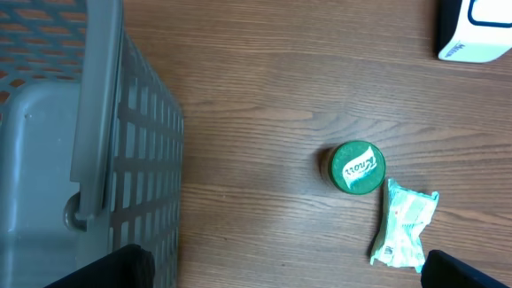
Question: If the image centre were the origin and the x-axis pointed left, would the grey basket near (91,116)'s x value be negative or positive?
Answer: positive

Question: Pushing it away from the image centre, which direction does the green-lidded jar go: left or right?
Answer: right

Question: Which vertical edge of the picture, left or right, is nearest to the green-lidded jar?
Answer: right

